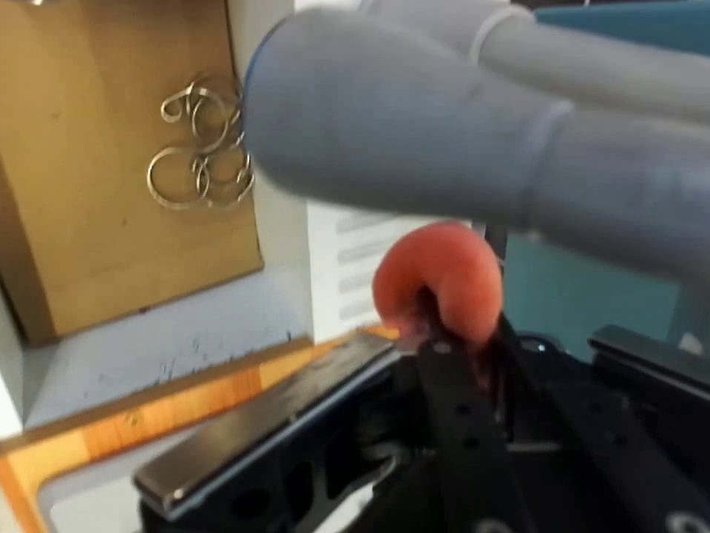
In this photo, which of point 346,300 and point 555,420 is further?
point 346,300

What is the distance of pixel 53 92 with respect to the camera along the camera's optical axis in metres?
0.270

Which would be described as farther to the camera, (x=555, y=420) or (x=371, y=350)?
(x=371, y=350)

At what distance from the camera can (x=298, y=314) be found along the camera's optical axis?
0.324 m

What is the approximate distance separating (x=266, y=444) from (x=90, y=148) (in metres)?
0.248

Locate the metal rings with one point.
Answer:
(199, 167)

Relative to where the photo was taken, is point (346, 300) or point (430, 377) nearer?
point (430, 377)

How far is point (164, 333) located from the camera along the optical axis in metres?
0.318

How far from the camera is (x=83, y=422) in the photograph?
0.261 meters

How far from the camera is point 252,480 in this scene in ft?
0.295

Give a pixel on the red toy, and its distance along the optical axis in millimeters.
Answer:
[472, 284], 139 millimeters

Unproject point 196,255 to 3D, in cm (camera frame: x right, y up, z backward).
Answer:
(-9.8, 0.7, -33.9)

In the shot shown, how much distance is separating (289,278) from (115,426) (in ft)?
0.389

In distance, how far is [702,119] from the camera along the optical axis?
13.2 cm

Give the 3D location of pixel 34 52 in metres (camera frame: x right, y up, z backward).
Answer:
(-0.151, 0.101, -0.261)

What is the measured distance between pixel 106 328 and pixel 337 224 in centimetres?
15.6

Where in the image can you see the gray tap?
(410,126)

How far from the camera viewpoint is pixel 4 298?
29.5cm

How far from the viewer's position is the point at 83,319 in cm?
31.8

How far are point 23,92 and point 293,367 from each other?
19.1 centimetres
